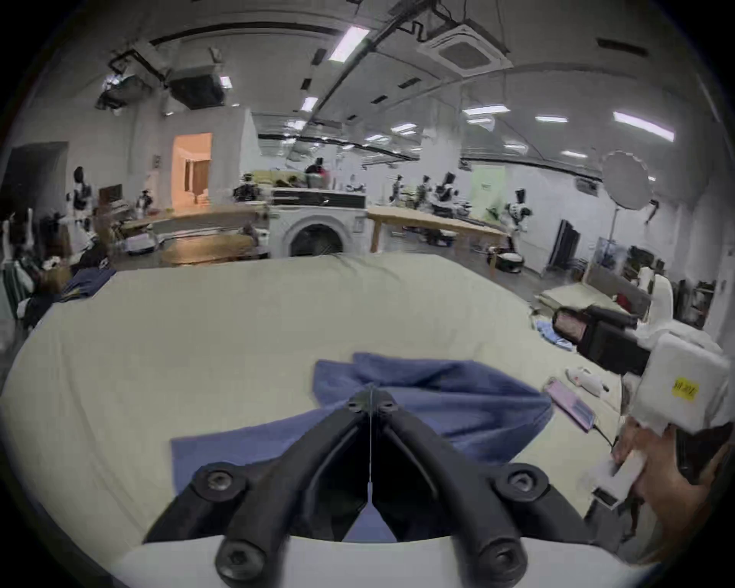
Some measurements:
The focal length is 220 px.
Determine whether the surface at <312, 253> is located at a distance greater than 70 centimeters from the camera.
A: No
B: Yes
B: Yes
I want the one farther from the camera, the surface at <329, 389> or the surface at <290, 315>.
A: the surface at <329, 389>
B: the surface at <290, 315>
B: the surface at <290, 315>
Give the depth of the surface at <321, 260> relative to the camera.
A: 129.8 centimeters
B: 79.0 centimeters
B: 79.0 centimeters
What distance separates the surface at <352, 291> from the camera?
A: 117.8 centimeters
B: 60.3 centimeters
B: 60.3 centimeters
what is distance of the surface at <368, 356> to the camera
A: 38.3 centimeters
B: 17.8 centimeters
A: 38.3 centimeters
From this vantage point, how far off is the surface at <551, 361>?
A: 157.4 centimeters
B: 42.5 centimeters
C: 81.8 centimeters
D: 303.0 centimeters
B: 42.5 centimeters
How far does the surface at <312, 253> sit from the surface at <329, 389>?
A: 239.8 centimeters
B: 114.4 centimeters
B: 114.4 centimeters
